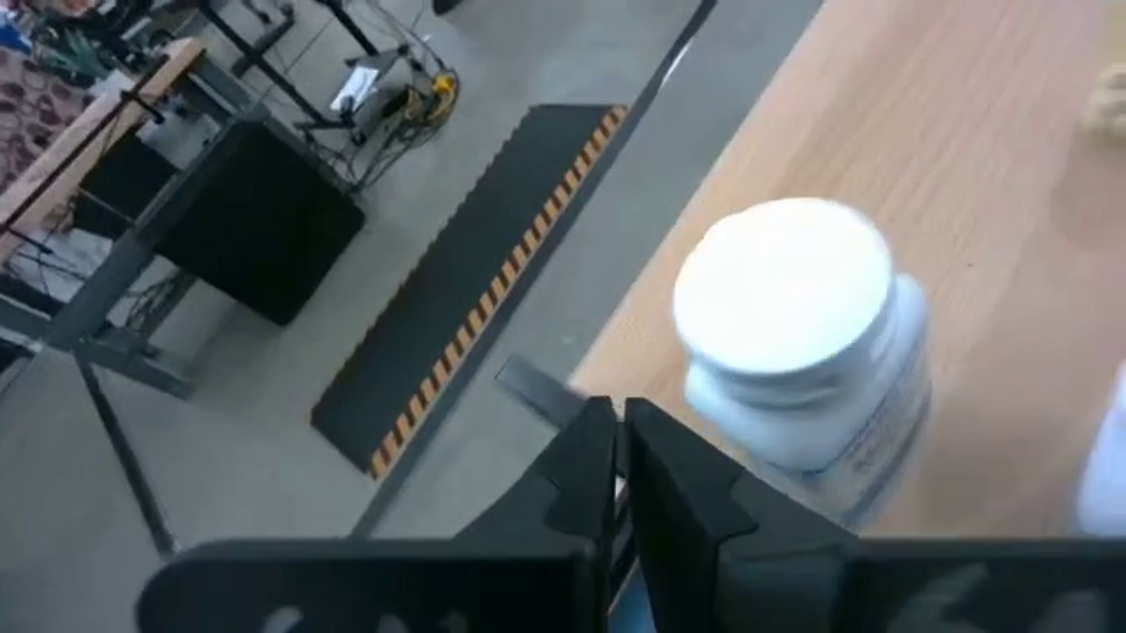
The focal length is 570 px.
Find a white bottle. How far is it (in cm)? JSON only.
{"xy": [799, 315], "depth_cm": 9.9}
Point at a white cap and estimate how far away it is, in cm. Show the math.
Pixel: (783, 282)
Endpoints: (676, 286), (891, 286)
Size in pixels = 891 − 676 = 215 px
Physical size ≈ 3.9 cm
Depth = focal length × physical size / size in pixels = 570 × 3.9 / 215 = 10.3 cm
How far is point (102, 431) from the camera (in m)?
2.614
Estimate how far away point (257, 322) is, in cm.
240.8
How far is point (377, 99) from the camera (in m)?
2.734
